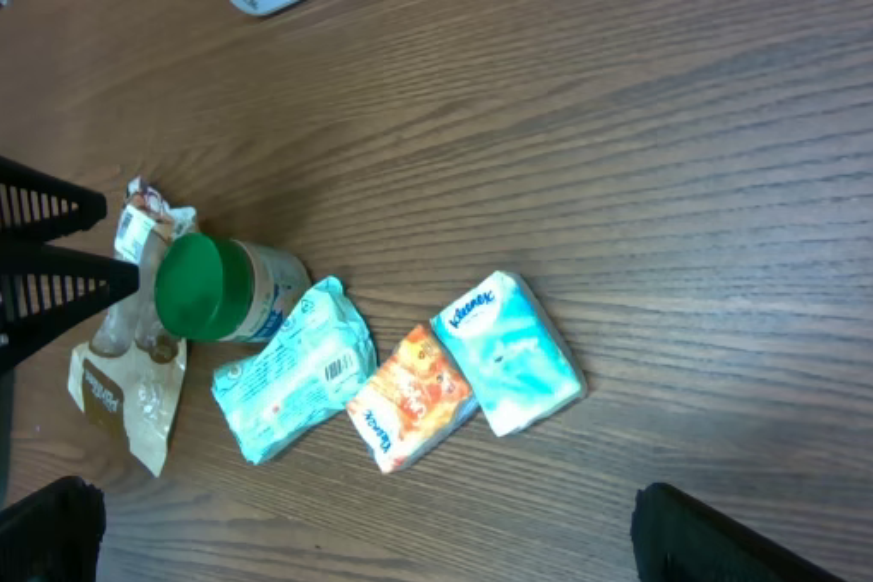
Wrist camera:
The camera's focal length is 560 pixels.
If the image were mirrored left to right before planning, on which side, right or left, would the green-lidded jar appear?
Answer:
right
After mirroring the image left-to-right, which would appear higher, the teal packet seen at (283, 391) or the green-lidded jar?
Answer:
the green-lidded jar
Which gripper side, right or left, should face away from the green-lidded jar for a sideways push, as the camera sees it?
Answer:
right
